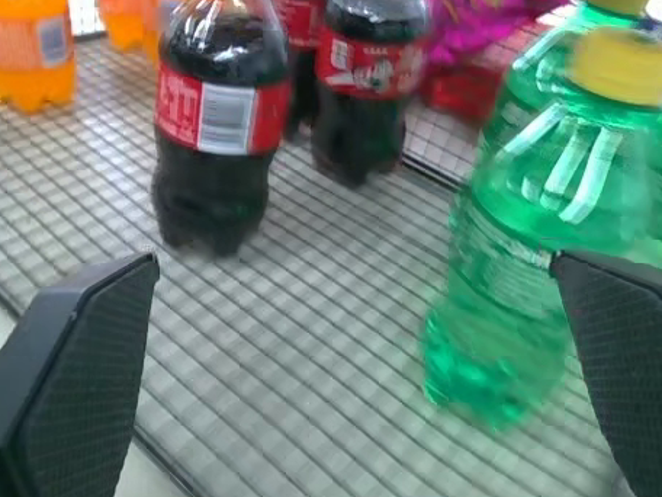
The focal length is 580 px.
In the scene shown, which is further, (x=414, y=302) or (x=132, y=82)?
(x=132, y=82)

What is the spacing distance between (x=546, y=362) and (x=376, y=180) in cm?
20.3

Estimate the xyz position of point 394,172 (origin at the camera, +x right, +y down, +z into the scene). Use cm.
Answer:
(4.5, -5.5, 41.2)

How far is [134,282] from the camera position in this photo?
3.44 inches

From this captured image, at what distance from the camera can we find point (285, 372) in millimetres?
265

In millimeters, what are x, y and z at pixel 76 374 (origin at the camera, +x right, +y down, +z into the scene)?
(-31, 15, 67)

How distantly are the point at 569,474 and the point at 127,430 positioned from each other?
22.3cm

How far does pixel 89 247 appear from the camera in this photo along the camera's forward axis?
0.987 ft

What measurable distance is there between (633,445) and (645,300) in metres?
0.02

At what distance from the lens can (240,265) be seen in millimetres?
313

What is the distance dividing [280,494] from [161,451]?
50 millimetres

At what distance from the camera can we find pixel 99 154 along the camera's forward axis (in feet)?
1.21

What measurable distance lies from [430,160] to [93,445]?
1.240 ft

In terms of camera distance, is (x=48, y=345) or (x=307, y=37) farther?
(x=307, y=37)

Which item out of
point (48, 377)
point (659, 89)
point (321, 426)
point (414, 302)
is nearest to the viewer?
point (48, 377)

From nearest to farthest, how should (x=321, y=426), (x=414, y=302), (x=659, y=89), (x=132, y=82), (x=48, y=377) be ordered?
(x=48, y=377) → (x=659, y=89) → (x=321, y=426) → (x=414, y=302) → (x=132, y=82)

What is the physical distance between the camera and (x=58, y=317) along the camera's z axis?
7.0 cm

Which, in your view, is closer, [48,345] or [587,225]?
[48,345]

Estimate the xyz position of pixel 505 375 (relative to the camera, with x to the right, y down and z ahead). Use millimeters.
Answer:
(69, 50, 231)

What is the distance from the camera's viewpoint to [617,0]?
24.4 centimetres

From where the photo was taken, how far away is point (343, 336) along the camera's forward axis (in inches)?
11.33

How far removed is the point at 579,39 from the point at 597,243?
63 mm

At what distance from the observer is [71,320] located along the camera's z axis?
70 mm
